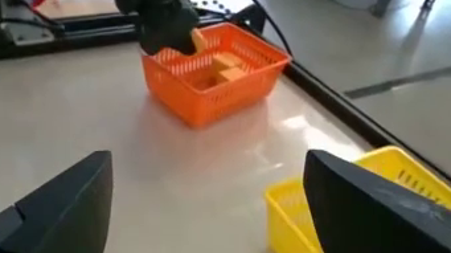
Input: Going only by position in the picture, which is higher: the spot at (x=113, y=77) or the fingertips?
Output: In the picture, the spot at (x=113, y=77) appears higher than the fingertips.
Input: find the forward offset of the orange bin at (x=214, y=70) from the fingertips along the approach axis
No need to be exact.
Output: 43 cm more.
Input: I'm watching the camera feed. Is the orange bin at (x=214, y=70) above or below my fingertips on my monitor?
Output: In the 2D image, the orange bin at (x=214, y=70) is above the fingertips.
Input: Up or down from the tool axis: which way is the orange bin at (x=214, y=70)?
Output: Go down.
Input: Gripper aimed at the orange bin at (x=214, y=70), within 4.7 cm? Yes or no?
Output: no
